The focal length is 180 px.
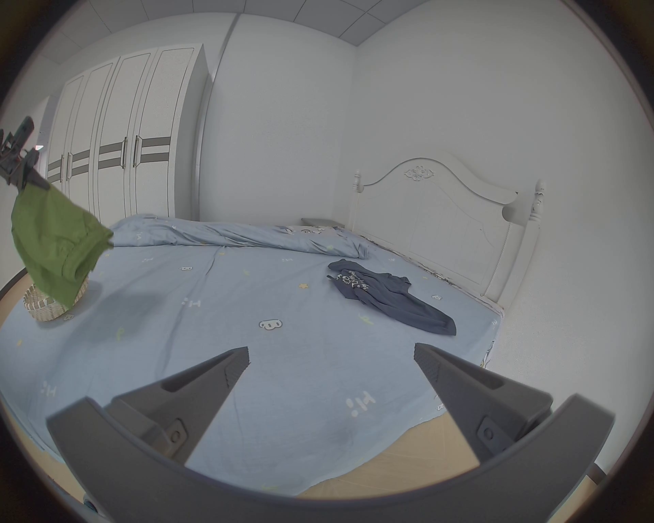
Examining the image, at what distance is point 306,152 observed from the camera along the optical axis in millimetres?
1770

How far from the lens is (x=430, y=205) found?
934 mm

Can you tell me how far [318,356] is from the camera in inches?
12.70

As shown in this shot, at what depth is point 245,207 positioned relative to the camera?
1.740 meters

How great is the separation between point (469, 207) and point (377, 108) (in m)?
1.281

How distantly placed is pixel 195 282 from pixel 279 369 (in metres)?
0.402

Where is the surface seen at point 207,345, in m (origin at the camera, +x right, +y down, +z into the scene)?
(-0.237, 0.165, 0.289)

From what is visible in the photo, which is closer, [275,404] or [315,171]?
[275,404]

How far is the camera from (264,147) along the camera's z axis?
158.2 cm

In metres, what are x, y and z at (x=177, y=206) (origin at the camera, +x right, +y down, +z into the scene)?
(-1.180, -0.440, 1.102)

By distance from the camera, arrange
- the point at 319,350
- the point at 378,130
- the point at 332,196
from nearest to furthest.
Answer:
the point at 319,350 < the point at 378,130 < the point at 332,196

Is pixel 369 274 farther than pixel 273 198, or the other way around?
pixel 273 198

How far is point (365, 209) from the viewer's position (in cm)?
148.6

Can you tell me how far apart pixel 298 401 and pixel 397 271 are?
74.4 cm

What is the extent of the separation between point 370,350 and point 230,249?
0.750 m

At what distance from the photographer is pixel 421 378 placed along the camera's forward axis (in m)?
0.285

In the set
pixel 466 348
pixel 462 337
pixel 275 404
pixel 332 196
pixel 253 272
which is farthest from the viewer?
pixel 332 196

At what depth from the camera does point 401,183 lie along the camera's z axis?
43.71 inches

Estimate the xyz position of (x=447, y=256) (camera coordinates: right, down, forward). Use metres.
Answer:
(0.664, -0.031, 0.861)

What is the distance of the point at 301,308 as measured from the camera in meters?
0.464

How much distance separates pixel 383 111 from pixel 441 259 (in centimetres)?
134.8

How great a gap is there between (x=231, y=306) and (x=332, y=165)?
6.617 feet

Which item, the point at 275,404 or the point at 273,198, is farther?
the point at 273,198
